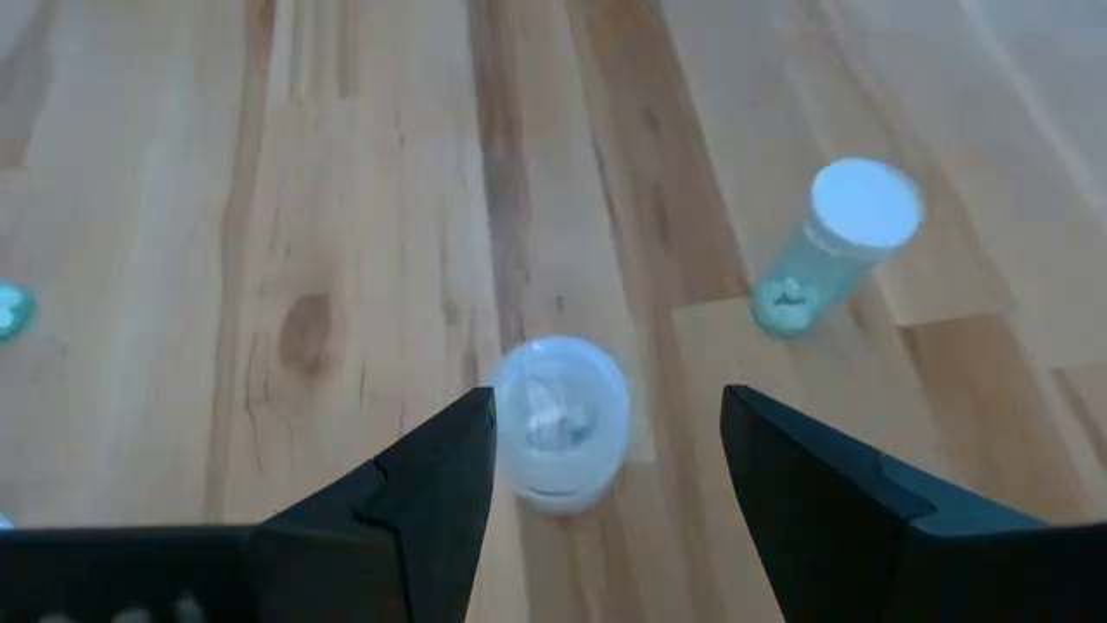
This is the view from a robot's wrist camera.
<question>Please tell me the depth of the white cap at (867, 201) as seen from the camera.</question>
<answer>13.5 centimetres</answer>
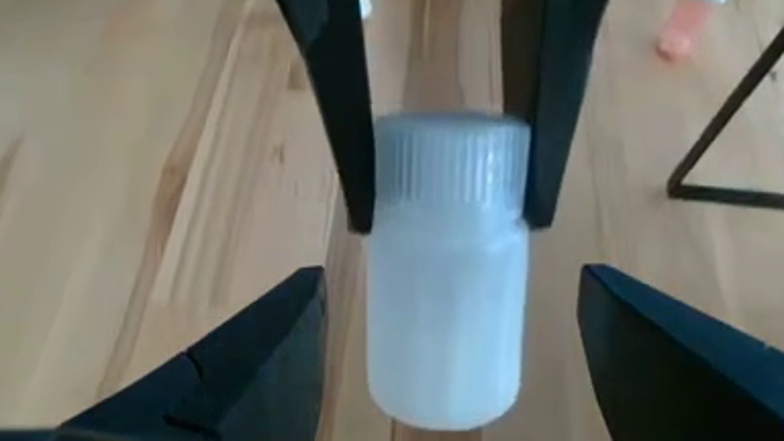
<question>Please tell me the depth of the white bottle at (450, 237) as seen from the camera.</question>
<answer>12.1 centimetres</answer>
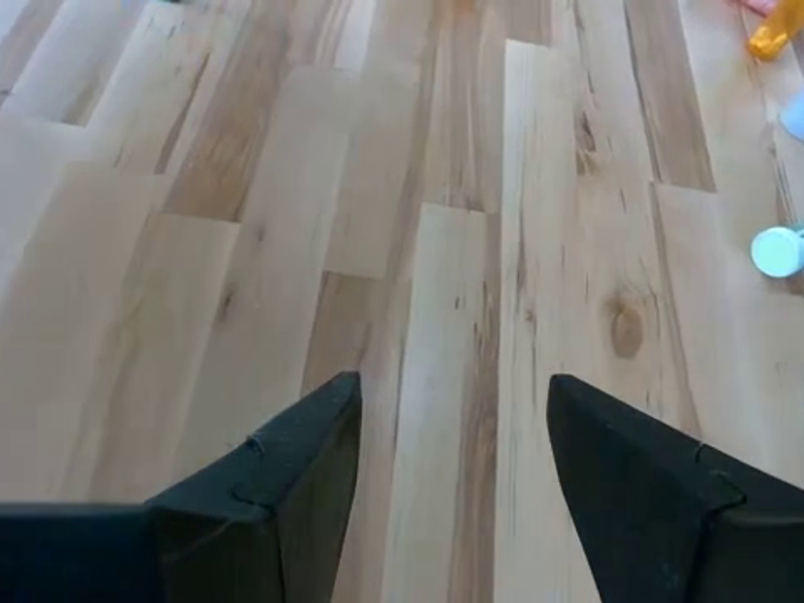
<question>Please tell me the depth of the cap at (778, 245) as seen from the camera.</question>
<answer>29.3 centimetres</answer>
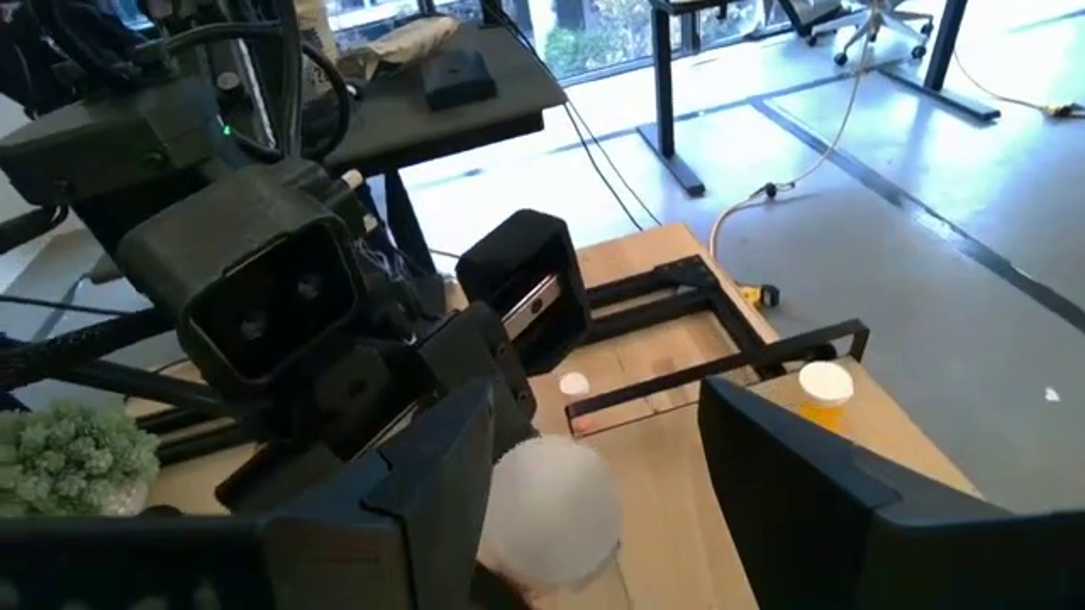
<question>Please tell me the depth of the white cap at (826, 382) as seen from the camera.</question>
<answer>28.7 centimetres</answer>
